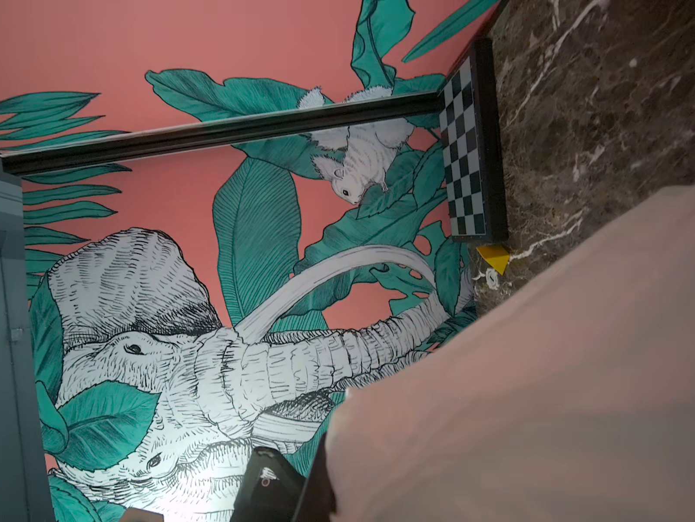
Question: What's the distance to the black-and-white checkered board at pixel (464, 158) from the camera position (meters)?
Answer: ~0.512m

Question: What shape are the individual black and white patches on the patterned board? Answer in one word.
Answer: Square

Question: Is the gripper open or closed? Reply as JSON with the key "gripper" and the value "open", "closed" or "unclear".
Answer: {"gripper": "unclear"}

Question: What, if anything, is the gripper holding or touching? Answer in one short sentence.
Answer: A large, smooth, pale pinkish shape fills the lower right, but it isn't clear whether the gripper is holding or touching anything.

